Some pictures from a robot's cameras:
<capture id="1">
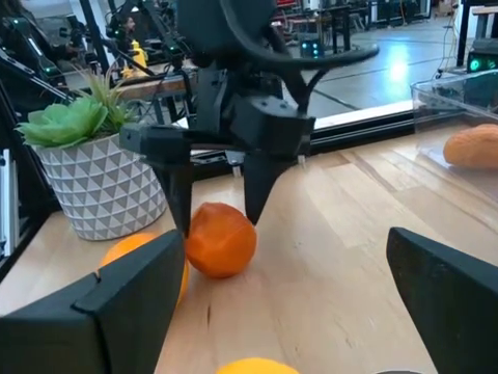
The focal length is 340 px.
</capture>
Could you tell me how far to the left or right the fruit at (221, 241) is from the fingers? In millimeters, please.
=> 45 mm to the left
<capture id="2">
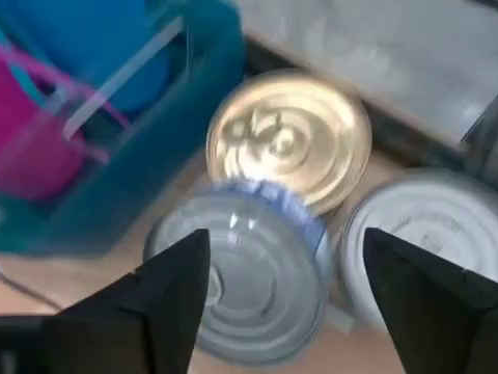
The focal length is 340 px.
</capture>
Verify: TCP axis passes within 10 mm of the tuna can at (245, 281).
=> No
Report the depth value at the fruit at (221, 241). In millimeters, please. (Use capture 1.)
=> Approx. 302 mm
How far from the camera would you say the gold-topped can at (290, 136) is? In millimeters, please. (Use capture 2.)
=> Approx. 183 mm
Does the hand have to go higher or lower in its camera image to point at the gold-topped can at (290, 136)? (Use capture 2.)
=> Up
